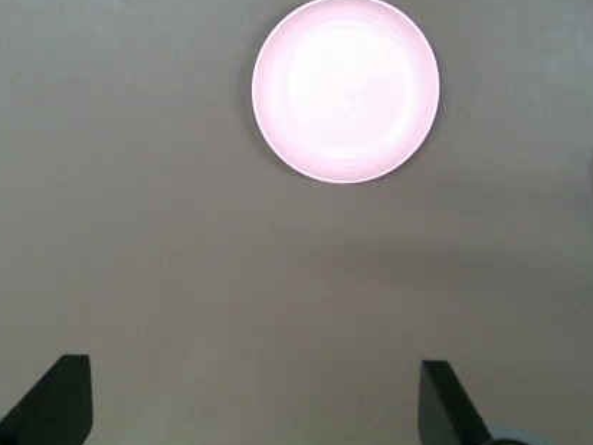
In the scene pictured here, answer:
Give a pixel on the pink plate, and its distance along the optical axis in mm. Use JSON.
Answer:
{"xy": [346, 88], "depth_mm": 600}

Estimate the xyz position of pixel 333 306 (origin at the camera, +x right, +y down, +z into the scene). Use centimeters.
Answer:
(4.3, 9.9, 67.4)

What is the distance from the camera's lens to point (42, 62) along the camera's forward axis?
1.966 feet

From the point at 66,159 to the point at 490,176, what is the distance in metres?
0.482

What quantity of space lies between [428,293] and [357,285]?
8.4cm

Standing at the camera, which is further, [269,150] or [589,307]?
[589,307]

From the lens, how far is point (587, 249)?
25.82 inches

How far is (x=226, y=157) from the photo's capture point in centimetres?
62.7

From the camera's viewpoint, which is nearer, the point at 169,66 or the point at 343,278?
the point at 169,66

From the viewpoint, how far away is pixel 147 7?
584mm

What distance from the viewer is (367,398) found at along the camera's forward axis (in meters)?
0.706

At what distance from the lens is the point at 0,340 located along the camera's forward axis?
0.688m

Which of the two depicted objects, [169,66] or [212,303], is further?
[212,303]

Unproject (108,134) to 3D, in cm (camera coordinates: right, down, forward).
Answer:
(-21.2, -9.9, 62.0)

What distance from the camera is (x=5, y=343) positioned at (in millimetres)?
689

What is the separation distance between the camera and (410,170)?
631 millimetres

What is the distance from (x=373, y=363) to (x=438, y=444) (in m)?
0.573

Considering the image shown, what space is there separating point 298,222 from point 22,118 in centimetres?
33.4
